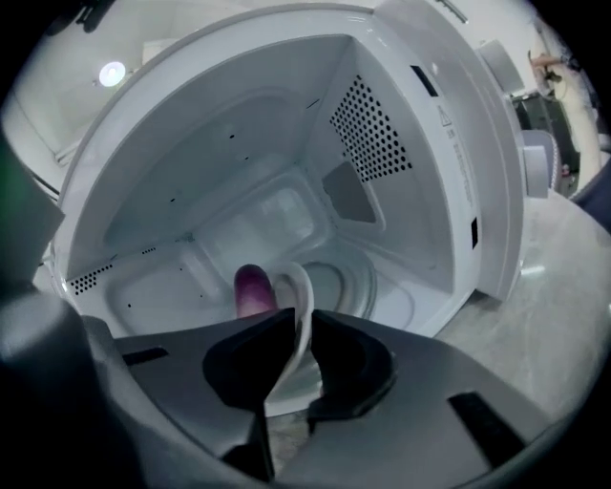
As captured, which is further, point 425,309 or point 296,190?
point 296,190

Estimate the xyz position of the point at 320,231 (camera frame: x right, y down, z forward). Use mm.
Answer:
(33, -23, 306)

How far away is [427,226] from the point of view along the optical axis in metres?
0.080

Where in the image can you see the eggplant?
(253, 286)

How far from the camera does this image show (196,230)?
10.61 inches

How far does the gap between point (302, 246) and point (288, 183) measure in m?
0.136

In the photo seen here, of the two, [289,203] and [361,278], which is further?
[289,203]

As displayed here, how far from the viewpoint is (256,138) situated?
5.70 inches

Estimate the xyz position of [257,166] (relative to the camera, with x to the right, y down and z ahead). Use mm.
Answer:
(-79, -126, 218)

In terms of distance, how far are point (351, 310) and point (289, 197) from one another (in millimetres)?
244

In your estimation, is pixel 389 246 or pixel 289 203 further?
pixel 289 203

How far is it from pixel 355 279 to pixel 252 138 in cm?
20.4

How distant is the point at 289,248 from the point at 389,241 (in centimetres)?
21.2

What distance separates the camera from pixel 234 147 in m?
0.138

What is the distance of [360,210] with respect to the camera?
6.29 inches

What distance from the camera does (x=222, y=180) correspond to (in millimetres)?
202

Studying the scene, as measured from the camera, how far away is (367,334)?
63 millimetres

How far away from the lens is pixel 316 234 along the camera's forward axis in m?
0.307

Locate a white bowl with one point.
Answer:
(302, 286)
